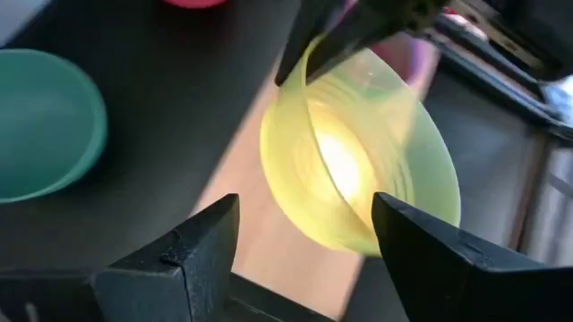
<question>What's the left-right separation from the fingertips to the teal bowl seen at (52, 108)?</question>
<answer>10.8 in left</answer>
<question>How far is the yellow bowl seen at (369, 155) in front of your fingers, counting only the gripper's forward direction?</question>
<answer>4.1 in</answer>
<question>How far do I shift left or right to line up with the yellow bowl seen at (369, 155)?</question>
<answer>2.0 in right</answer>
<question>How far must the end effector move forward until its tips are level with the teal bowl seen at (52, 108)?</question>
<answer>9.0 in</answer>
